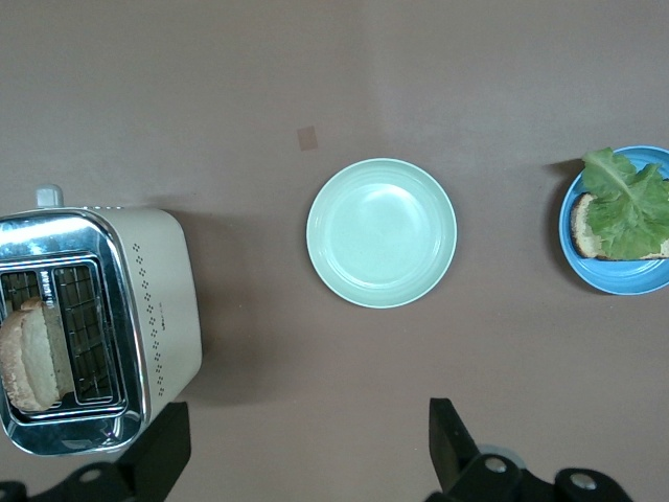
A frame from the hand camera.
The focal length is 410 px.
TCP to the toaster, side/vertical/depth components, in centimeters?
To get to the toaster: 20.9 cm to the left, 3.1 cm up and 22.6 cm forward.
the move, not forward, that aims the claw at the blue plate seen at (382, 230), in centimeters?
7.0 cm to the right and 6.1 cm up, then it's aligned.
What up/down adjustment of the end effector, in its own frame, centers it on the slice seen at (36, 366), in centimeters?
For the arm to point straight at the slice seen at (36, 366), its up/down shift in the tool frame is 5.8 cm down.
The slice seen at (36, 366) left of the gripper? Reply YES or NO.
YES
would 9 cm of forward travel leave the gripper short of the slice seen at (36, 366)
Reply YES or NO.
YES
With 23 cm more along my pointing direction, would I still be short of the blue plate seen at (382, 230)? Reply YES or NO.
YES
